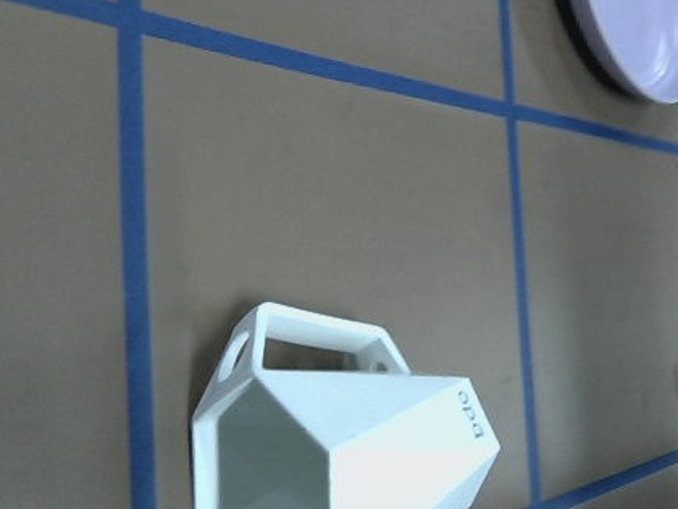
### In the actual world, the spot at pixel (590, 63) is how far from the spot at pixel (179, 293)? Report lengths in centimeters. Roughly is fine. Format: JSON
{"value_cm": 36}

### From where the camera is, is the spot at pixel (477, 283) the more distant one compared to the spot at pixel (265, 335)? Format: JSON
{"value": true}

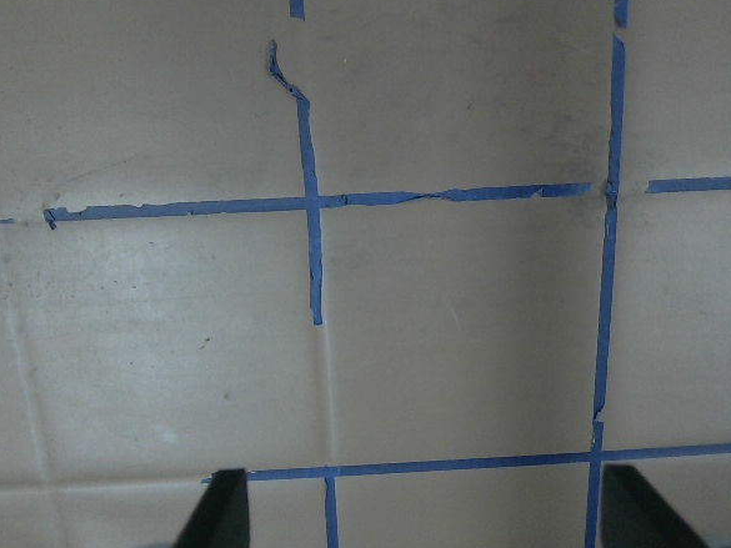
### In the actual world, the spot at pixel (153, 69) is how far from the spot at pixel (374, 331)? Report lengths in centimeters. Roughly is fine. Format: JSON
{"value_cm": 26}

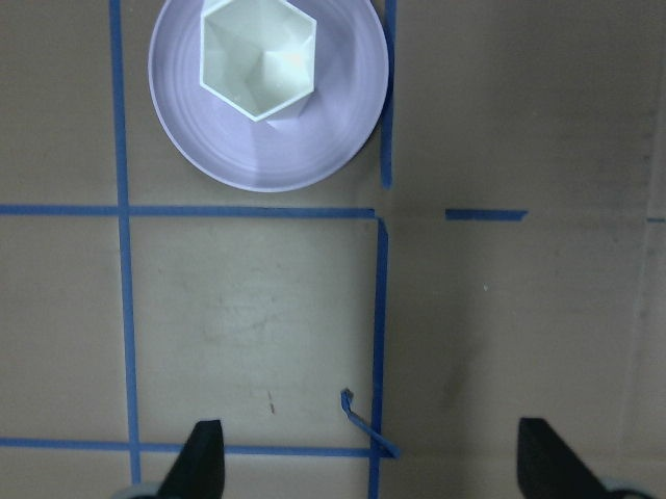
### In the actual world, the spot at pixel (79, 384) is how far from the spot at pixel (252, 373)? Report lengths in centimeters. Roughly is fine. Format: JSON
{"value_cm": 17}

